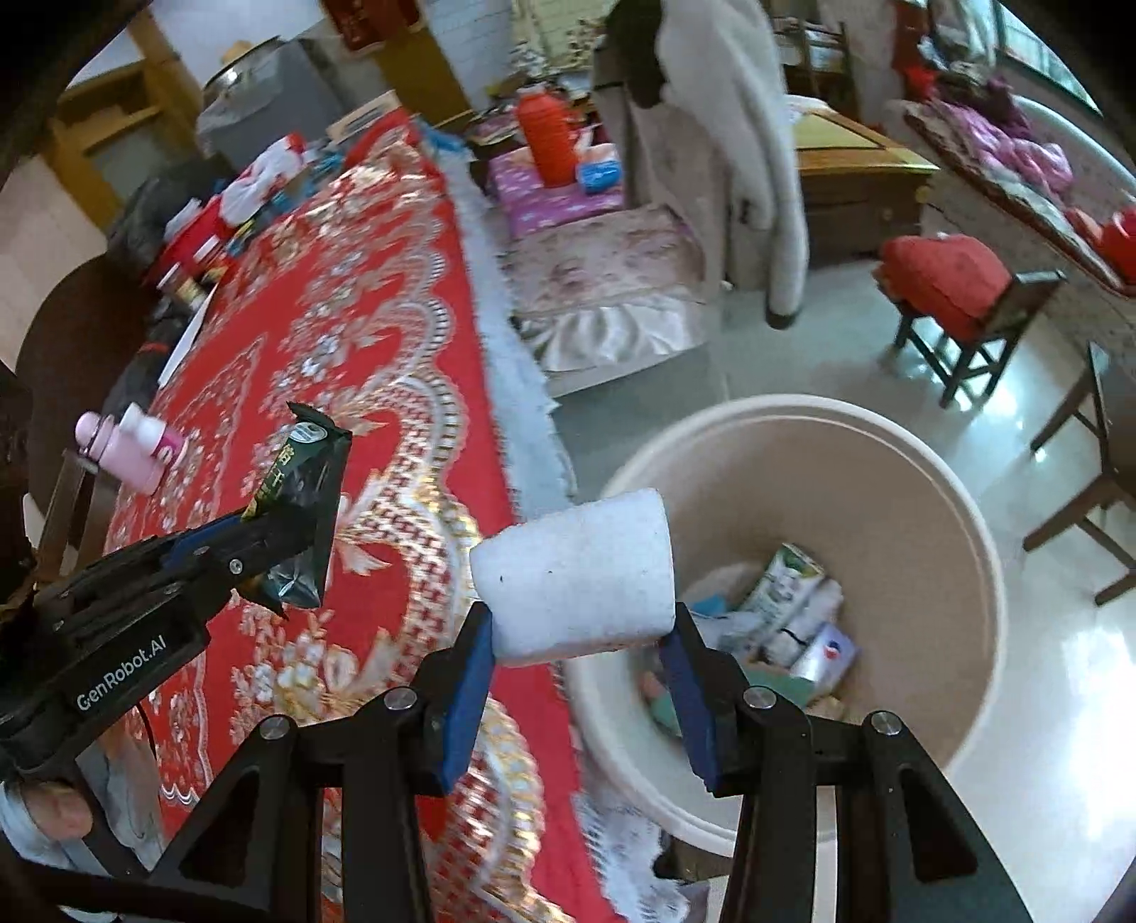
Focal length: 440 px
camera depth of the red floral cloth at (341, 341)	349 mm
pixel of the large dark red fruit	not in the image
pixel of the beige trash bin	(943, 512)
